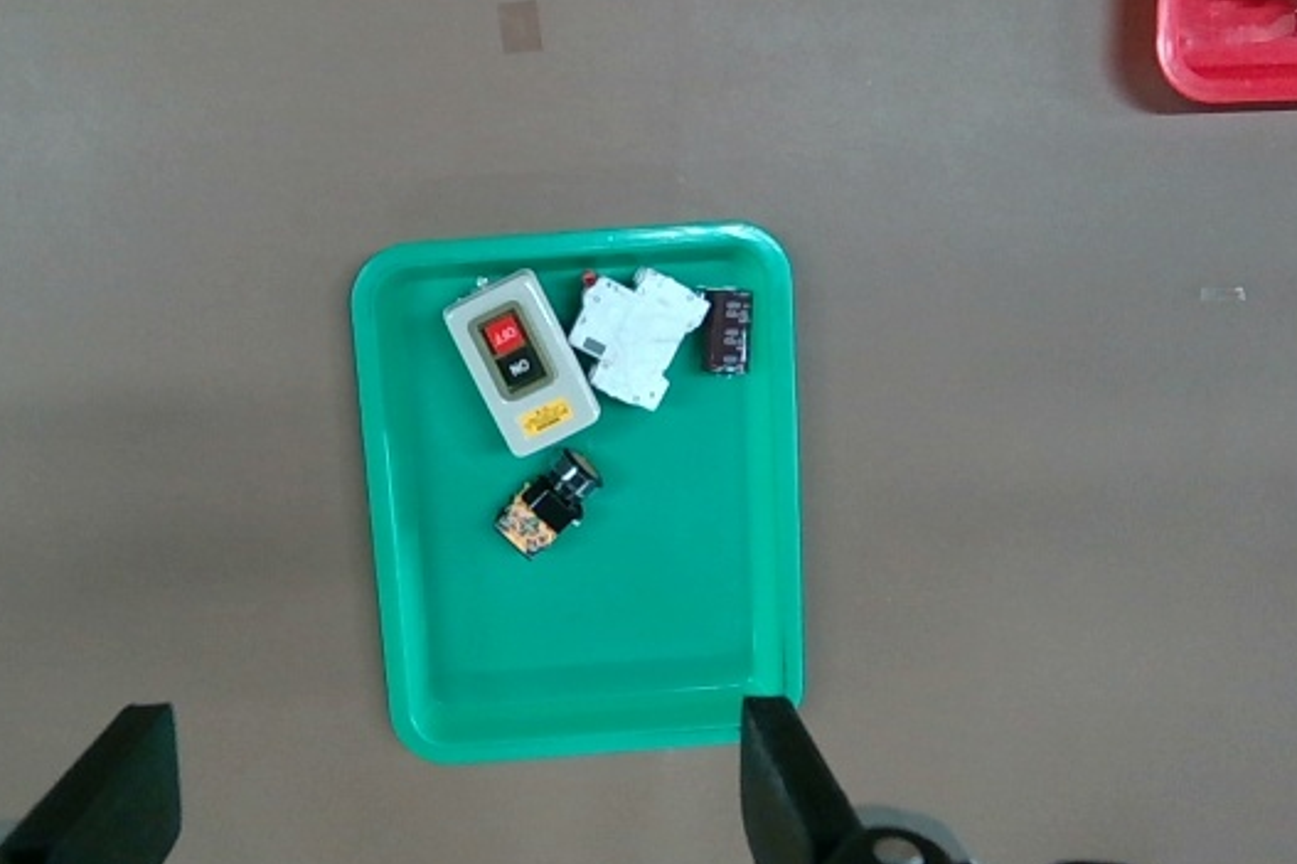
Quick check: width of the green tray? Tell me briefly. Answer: roughly 270 mm
